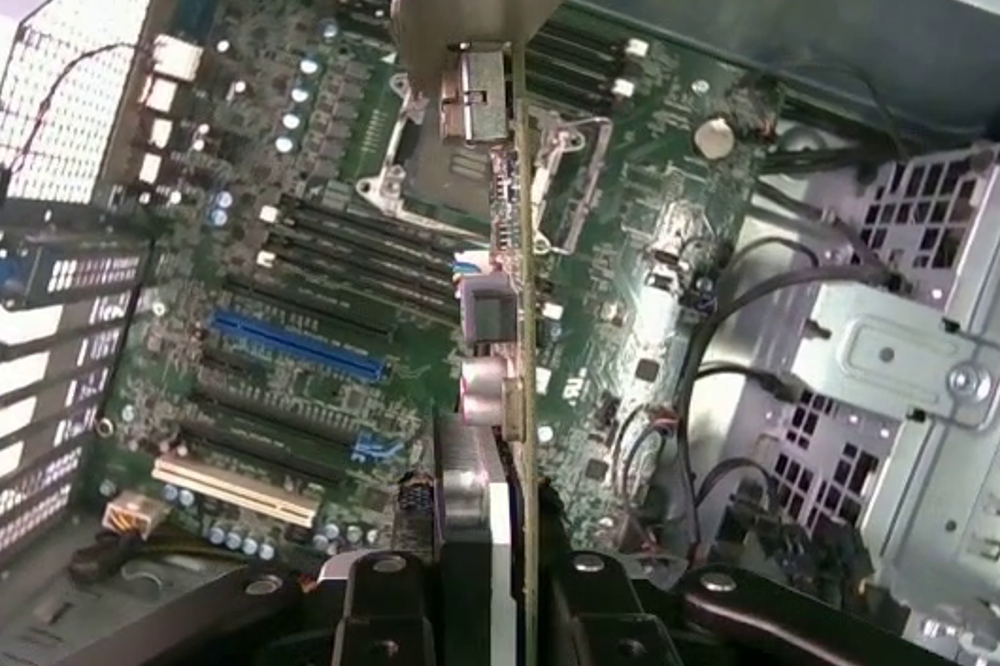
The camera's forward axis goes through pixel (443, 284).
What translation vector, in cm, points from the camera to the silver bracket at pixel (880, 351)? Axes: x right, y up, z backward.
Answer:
18.0, -2.8, -30.3
